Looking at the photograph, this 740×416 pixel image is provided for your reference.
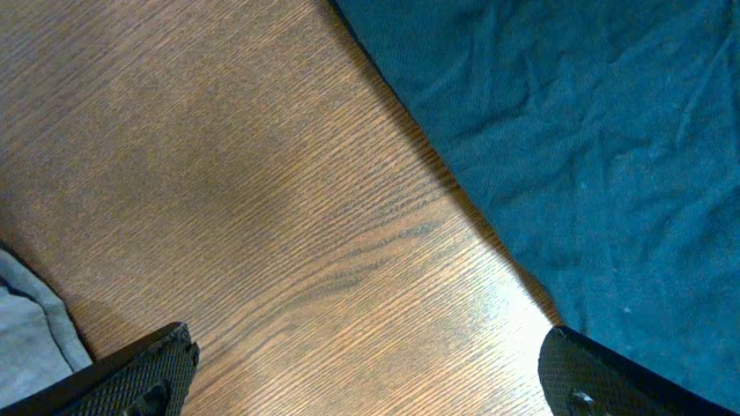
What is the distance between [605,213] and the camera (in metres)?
0.19

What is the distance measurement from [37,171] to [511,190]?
263 millimetres

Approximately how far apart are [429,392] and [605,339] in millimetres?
100

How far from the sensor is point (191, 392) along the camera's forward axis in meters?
0.22

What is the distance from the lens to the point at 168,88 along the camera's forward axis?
208 mm

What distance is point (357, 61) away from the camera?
8.10 inches

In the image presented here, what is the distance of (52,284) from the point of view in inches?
8.46

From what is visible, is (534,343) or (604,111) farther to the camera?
(534,343)

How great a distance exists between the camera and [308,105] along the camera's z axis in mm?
207

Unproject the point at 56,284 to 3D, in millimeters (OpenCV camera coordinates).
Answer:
(-180, 45, 215)

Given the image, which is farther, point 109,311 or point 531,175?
point 109,311

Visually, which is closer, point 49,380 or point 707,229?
point 707,229

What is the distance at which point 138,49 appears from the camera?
208mm

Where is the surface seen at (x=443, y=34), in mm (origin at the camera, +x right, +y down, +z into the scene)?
(38, -85, 185)

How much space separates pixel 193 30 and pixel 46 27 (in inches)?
3.26

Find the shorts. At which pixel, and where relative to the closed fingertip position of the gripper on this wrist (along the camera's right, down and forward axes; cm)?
(35,318), offset (-19.1, 3.0, 12.0)

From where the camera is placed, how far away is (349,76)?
0.677ft

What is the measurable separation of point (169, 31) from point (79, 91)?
62 mm
